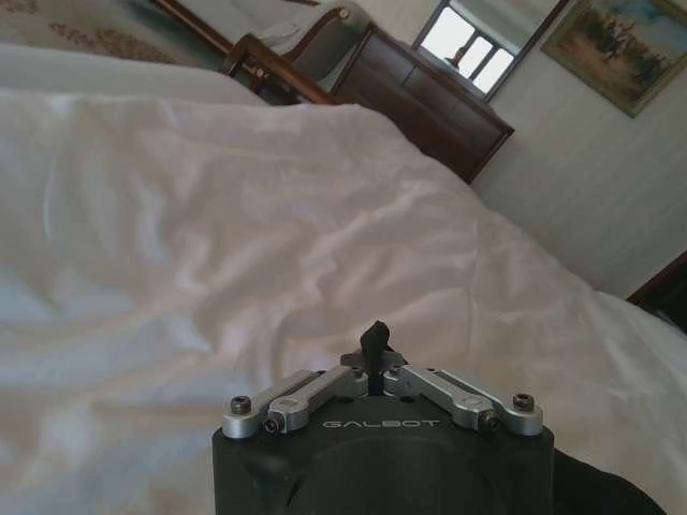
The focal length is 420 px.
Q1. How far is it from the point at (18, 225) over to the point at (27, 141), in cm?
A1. 7.0 cm

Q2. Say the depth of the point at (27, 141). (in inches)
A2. 10.9 in

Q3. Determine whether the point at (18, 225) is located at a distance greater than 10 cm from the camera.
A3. Yes

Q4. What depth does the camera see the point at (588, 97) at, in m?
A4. 2.906 m

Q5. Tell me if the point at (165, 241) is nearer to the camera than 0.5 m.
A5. Yes

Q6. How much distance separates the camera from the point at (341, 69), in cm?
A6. 296.1 cm

